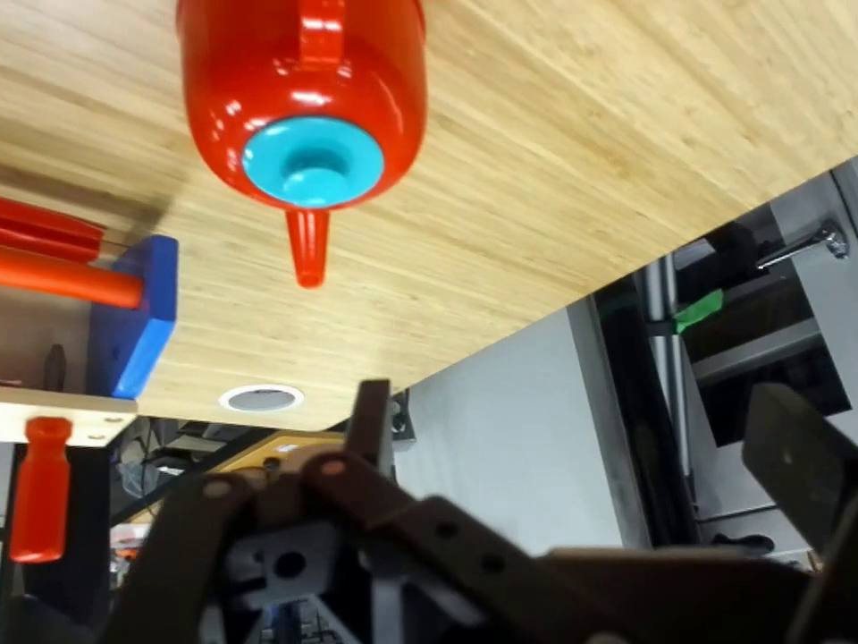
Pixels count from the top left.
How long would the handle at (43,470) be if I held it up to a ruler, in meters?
0.082
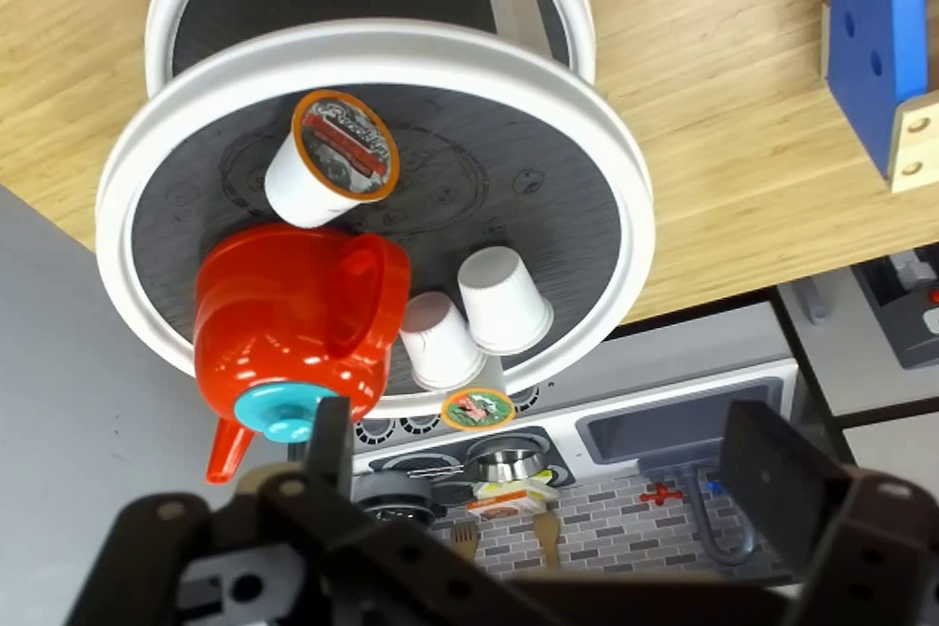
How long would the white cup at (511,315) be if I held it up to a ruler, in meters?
0.060
